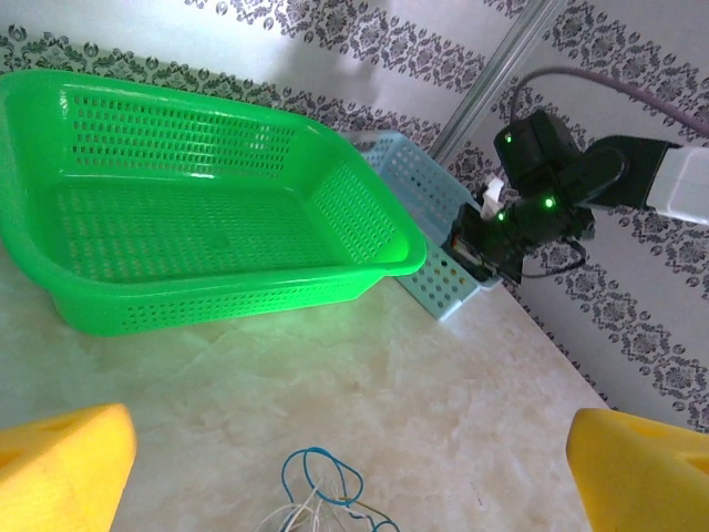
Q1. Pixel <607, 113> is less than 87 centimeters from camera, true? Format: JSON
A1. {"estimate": true}

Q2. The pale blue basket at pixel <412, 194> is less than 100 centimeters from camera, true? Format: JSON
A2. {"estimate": true}

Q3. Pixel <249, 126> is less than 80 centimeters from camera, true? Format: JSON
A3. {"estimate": true}

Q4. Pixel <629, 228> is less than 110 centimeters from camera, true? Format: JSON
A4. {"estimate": true}

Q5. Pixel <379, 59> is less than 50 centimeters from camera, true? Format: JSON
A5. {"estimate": false}

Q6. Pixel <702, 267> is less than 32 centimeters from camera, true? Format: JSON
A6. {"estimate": false}

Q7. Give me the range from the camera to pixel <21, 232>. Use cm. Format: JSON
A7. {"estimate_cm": 26.0}

